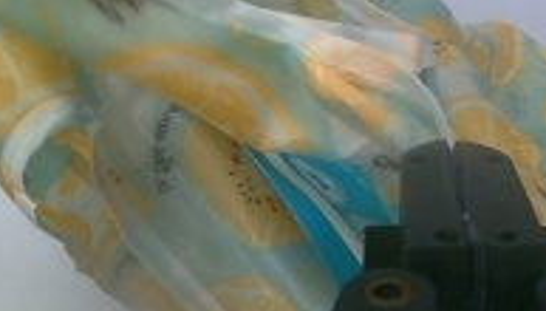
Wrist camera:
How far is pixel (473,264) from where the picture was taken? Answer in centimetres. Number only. 7.6
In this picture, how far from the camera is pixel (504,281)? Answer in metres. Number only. 0.074
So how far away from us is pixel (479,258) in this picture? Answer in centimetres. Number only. 7.5
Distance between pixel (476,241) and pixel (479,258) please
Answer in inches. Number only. 0.1
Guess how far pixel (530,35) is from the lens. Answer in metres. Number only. 0.362
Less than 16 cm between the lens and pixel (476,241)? Yes.
